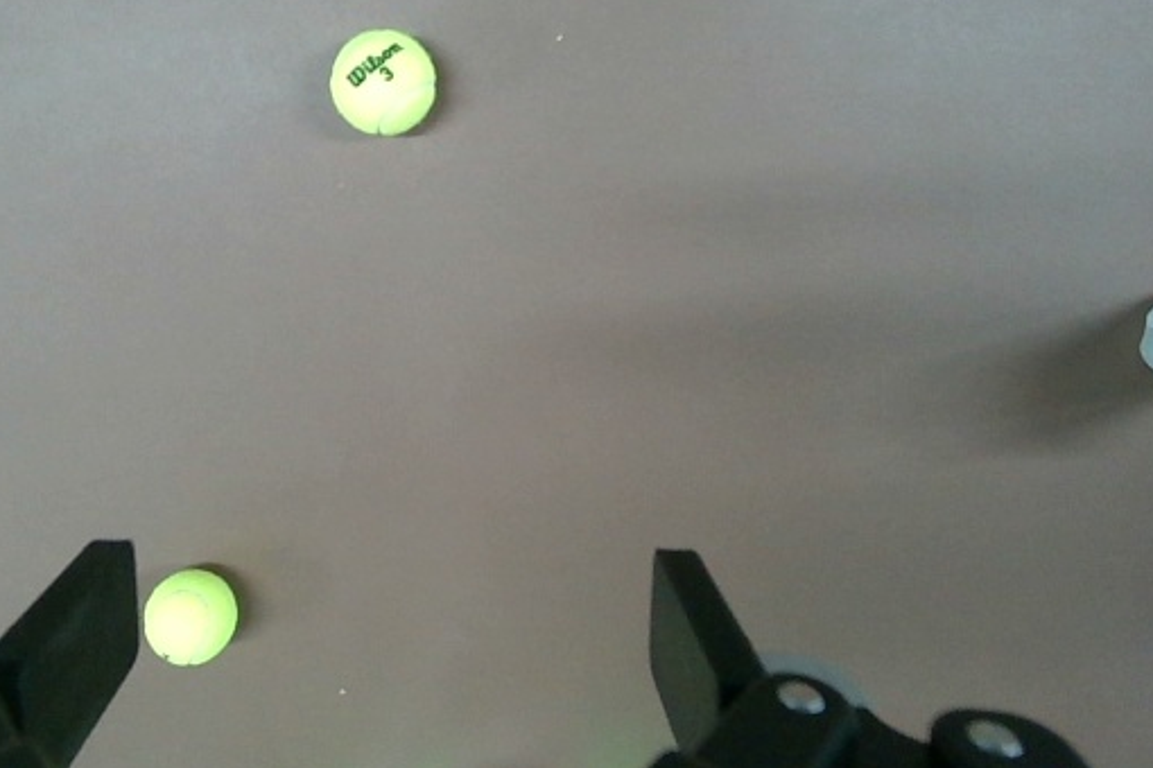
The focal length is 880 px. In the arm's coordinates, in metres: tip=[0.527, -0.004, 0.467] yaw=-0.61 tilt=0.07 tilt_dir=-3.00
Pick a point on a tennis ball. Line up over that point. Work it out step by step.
Tennis ball: pixel (385, 77)
Spot straight below the gripper: (468, 266)
Offset right in the image: about -0.049 m
Offset up in the image: about 0.129 m
Image right, in the arm's axes = (cos(yaw), sin(yaw)) = (cos(-0.61), sin(-0.61)) = (0.820, -0.573)
Image up, in the arm's axes = (-sin(yaw), cos(yaw)) = (0.573, 0.820)
Move = offset right * image right + offset up * image up = -0.049 * (0.820, -0.573) + 0.129 * (0.573, 0.820) = (0.034, 0.134) m
Target = tip + move = (0.527, -0.004) + (0.034, 0.134) = (0.561, 0.130) m
Length of the move = sqrt(0.034^2 + 0.134^2) = 0.138 m
Already lined up (within 0.02 m)? 0.138 >= 0.02, so no
